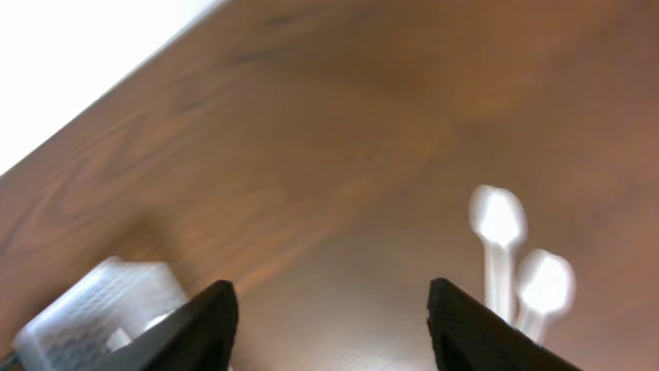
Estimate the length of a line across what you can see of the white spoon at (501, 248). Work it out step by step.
Physical size ≈ 14.6 cm
Opposite edges: (493, 187), (512, 319)
Apparent size = √((512 - 493)² + (319 - 187)²) = 133 px
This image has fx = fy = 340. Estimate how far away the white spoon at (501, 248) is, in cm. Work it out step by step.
Depth = focal length × physical size / apparent size = 340 × 14.6 / 133 = 37.3 cm
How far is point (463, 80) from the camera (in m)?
0.402
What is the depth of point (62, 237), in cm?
45.7
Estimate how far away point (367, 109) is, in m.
0.416
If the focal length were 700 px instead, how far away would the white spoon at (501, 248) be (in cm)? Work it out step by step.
Depth = focal length × physical size / apparent size = 700 × 14.6 / 133 = 76.8 cm
